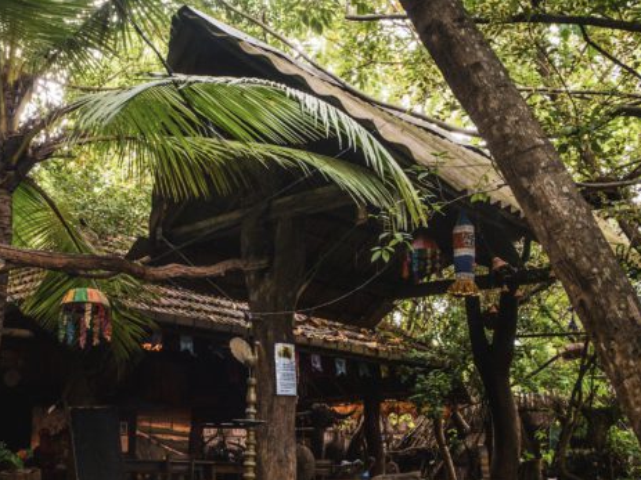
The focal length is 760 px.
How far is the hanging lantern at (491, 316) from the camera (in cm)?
991.8
